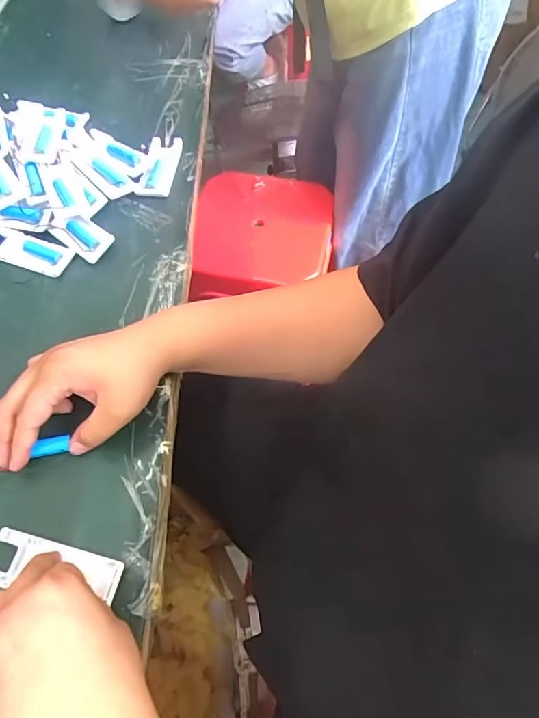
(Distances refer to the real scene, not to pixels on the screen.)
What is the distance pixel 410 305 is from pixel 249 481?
338 mm

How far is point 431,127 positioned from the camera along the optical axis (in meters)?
0.728

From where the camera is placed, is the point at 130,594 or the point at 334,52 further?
the point at 334,52

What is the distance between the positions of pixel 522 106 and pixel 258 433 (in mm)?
414

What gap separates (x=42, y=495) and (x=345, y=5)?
71.9 centimetres

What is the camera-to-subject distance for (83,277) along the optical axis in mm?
479

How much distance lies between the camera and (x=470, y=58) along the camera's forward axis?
65.1cm

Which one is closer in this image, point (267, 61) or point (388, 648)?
point (388, 648)

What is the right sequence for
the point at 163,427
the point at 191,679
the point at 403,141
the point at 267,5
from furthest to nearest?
the point at 267,5, the point at 403,141, the point at 191,679, the point at 163,427

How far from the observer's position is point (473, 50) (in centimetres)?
64.3

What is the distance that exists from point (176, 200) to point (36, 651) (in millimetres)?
459

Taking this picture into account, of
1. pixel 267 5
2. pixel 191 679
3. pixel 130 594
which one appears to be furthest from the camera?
pixel 267 5

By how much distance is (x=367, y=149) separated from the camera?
803 mm

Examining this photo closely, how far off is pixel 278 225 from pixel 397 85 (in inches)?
12.96

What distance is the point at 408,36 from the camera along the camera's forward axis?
0.601 metres

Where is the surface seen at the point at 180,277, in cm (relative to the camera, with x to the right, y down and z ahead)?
(-9.7, -8.8, 48.0)

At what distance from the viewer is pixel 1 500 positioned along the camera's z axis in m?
0.368

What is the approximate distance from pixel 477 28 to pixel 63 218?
1.990ft

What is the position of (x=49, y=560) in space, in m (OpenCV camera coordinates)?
(-0.154, 0.140, 0.313)

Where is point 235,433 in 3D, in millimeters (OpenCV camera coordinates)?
(-43, 92, 561)

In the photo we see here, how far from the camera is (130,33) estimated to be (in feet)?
2.468

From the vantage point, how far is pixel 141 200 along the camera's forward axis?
53.6cm

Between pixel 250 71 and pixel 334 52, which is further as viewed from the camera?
pixel 250 71
